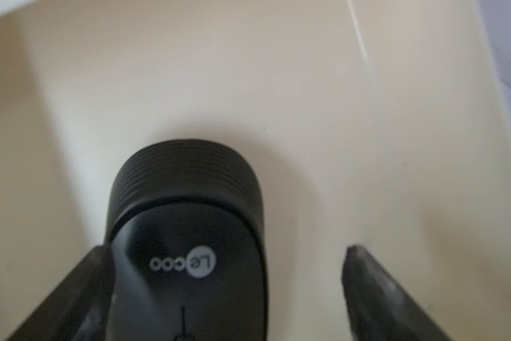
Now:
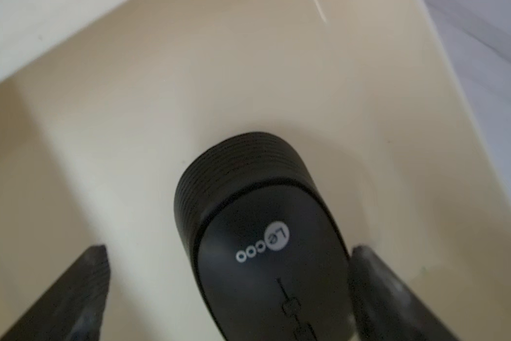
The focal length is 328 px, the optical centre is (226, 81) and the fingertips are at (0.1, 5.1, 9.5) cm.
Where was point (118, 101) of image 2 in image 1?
[122, 68]
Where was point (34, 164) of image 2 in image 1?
[25, 118]
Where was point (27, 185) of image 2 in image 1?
[14, 138]
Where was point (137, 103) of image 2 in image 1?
[140, 75]
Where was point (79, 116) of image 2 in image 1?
[78, 76]
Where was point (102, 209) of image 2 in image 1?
[87, 179]
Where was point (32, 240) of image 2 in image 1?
[9, 198]
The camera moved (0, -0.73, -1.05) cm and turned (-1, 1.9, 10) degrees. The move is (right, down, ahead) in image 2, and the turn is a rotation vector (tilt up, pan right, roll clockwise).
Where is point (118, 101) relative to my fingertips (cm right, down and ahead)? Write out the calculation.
Match in image 1: (122, 68)
Lens distortion: small, but non-square pixels can throw off triangulation
Depth ≈ 14.3 cm
Right of the camera = (x - centre x) * depth / focal length = (118 - 226) * 14.3 / 328 = -4.7 cm
Down from the camera = (y - centre y) * depth / focal length = (101 - 81) * 14.3 / 328 = 0.9 cm
From the fingertips = (right, down, depth) - fingertips = (-4.7, 0.9, 14.3) - (0.1, 5.1, 9.5) = (-4.8, -4.2, 4.8) cm
Between the fingers? no
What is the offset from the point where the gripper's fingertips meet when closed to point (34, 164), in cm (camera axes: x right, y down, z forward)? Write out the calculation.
Match in image 1: (25, 118)
Lens distortion: small, but non-square pixels can throw off triangulation
Depth ≈ 14.1 cm
Right of the camera ≈ -8.3 cm
Down from the camera ≈ 3.3 cm
From the fingertips = (right, down, depth) - fingertips = (-8.3, 3.3, 14.1) - (0.1, 5.1, 9.5) = (-8.4, -1.8, 4.6) cm
Between the fingers? no
